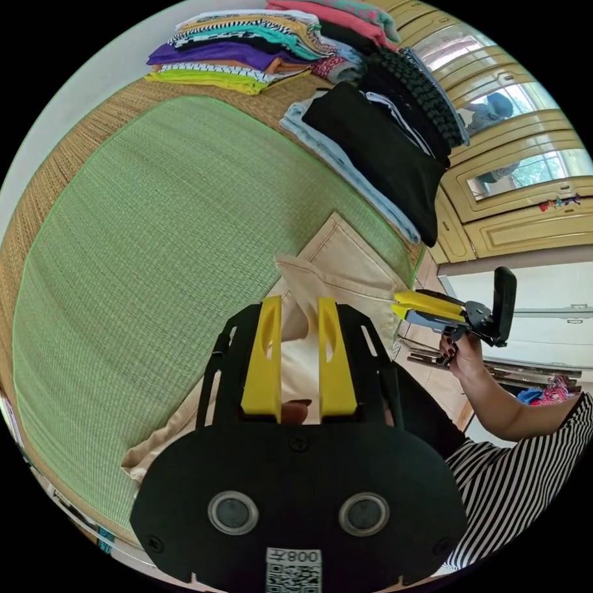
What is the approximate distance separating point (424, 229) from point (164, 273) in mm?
545

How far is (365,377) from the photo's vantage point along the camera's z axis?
0.070m

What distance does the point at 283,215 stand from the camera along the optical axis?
0.302 m

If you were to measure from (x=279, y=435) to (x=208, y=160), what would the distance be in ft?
1.289

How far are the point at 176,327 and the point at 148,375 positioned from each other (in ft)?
0.315

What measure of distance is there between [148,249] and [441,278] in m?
2.105

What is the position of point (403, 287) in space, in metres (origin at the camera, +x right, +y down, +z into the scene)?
(0.248, -0.024, 0.383)

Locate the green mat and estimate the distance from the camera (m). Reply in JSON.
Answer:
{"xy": [148, 248], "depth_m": 0.226}

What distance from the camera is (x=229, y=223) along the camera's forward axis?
10.66 inches

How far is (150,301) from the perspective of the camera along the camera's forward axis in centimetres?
22.6

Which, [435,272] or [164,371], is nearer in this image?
[164,371]

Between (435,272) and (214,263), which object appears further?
(435,272)

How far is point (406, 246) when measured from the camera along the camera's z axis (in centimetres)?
40.6

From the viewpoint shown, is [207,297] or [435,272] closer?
[207,297]

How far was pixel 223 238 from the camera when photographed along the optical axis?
268mm

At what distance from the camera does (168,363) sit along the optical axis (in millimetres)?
229

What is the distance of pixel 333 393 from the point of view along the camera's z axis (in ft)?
0.214

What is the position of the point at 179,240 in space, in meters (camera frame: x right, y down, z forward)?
(-0.181, -0.089, 0.245)
